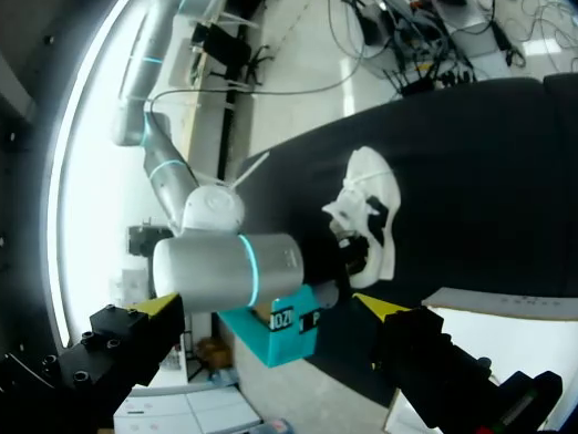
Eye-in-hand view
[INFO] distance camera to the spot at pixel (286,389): 1.87m
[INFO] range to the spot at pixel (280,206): 0.80m
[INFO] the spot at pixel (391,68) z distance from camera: 0.96m
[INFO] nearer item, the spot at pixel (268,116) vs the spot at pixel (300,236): the spot at pixel (300,236)
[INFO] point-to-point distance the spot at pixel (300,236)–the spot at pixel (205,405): 3.03m
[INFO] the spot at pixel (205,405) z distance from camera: 2.17m
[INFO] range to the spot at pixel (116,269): 2.44m
